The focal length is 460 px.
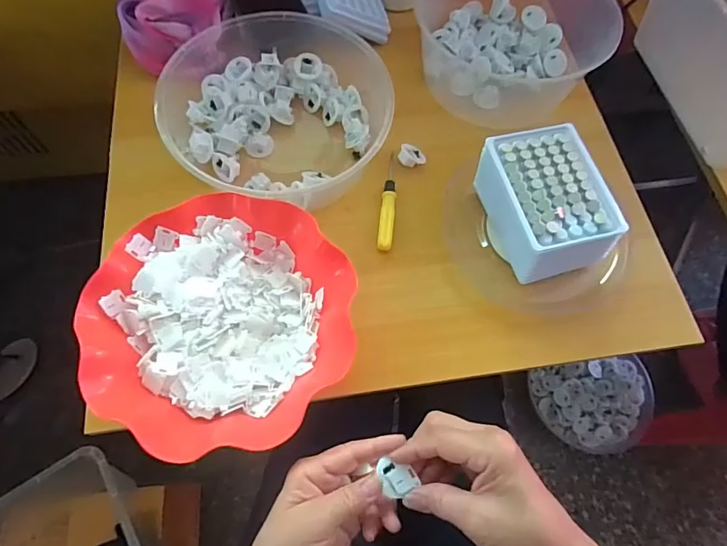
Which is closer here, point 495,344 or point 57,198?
point 495,344

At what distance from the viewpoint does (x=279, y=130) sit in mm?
554

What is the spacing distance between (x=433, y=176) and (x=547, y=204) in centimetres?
13.9

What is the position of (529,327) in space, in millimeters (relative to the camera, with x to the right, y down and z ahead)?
(162, 52, 451)

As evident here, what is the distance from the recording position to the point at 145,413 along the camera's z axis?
37.5cm

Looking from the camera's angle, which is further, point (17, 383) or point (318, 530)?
point (17, 383)

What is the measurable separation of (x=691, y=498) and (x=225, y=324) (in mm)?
1017

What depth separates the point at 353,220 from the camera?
0.517 meters

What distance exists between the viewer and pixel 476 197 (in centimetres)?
50.8

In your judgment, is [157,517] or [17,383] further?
[17,383]

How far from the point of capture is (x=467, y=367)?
1.482 ft

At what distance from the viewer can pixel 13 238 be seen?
0.997 metres

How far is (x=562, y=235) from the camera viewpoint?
421mm

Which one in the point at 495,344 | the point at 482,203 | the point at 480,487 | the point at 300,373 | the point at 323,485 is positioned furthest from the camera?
the point at 482,203

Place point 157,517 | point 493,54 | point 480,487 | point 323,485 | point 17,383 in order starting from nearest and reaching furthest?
point 480,487
point 323,485
point 493,54
point 157,517
point 17,383

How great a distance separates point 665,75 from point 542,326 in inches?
17.25

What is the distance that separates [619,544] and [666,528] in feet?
0.323

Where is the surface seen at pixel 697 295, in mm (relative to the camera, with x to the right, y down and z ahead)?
(836, 55, 1149)

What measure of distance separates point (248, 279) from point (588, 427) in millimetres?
781

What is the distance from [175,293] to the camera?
40.9 cm

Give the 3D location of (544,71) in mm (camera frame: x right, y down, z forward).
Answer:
(231, -258, 580)

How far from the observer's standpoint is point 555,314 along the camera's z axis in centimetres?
44.7

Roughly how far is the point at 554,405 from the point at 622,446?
165mm
